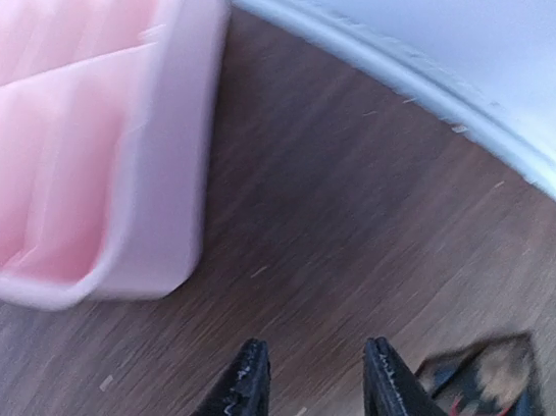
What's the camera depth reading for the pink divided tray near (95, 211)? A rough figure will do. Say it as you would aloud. Sixteen centimetres.
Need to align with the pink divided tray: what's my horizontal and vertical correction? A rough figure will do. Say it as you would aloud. Left twelve centimetres / up zero centimetres.
